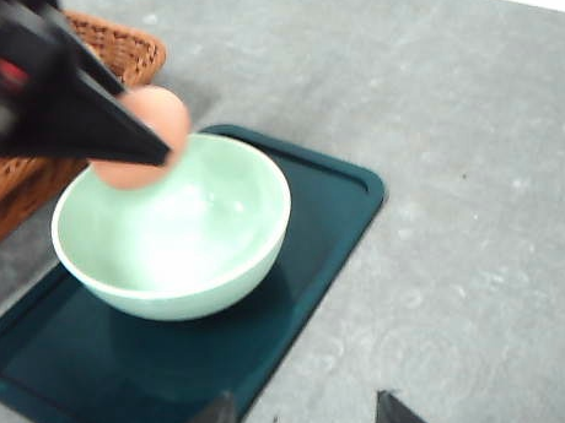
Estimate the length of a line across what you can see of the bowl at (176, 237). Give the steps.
True size: about 12.7 cm
Opposite edges: (67, 268), (290, 195)
Size in the image = sqrt((290 - 67)^2 + (268 - 195)^2) = 235 px
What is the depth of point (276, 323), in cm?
33.7
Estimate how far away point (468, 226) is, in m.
0.390
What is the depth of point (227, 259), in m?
0.357
